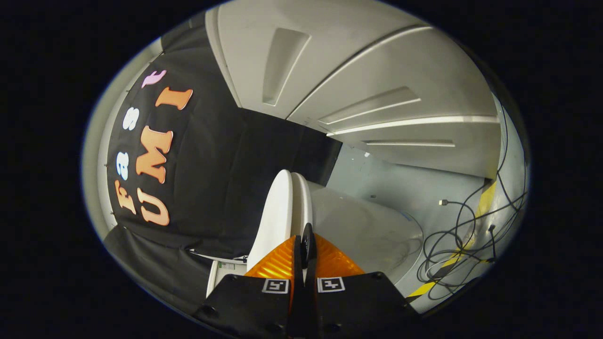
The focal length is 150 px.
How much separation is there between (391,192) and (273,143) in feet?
2.381

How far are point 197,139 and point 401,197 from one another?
100.4 cm

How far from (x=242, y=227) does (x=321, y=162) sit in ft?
2.705

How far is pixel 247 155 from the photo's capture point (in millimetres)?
871

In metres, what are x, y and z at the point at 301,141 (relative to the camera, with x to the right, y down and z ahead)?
(-0.025, -0.254, 0.967)

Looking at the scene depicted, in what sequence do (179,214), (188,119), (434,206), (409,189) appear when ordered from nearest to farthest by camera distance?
(434,206)
(409,189)
(188,119)
(179,214)

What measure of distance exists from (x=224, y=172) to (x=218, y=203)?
0.265m

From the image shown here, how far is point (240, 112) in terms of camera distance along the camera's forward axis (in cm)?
75.5

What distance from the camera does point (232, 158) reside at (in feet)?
2.759

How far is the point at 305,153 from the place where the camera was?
101.4 cm

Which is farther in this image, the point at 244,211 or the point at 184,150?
the point at 244,211

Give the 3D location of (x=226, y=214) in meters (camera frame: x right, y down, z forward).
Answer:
(-0.568, 0.320, 0.974)

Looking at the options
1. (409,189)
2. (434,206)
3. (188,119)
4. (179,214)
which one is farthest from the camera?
(179,214)

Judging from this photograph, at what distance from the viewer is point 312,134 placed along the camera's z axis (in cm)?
97.6

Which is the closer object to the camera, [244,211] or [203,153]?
[203,153]

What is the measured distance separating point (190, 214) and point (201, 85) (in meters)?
1.000

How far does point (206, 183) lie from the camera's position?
830mm

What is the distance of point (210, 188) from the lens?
853 mm

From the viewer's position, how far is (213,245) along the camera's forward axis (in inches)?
40.21

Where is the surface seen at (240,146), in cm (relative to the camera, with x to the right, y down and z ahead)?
(-38.0, -19.7, 83.2)

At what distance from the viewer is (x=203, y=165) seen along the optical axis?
78.3 cm

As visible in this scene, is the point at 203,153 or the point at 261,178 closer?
the point at 203,153

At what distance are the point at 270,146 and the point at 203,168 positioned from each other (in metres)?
0.449
